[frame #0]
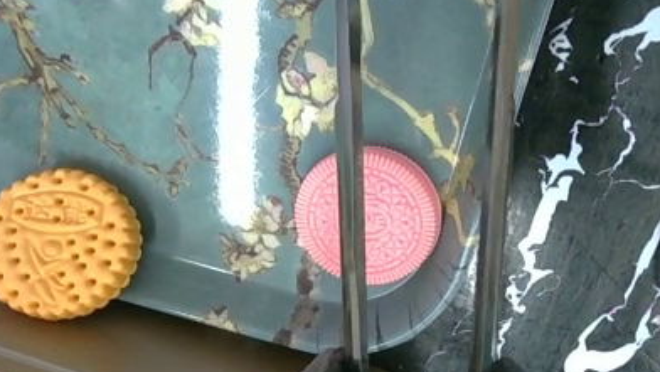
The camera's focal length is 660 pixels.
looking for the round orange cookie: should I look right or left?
Left.

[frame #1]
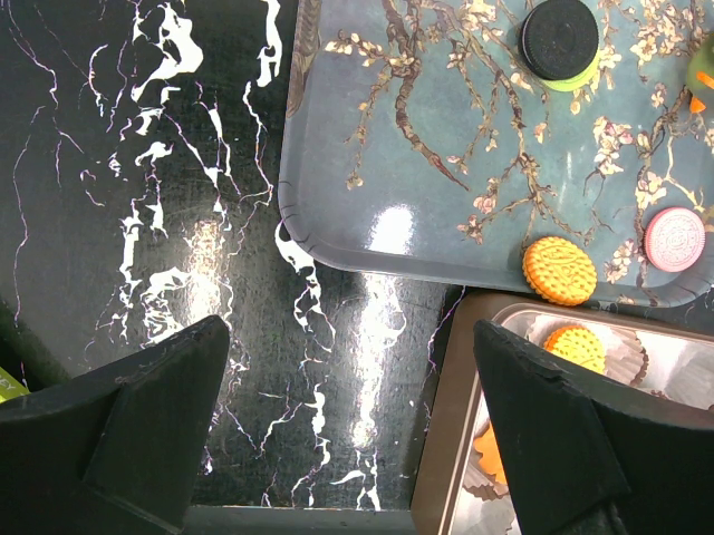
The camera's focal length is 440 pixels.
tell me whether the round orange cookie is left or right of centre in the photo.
Right.

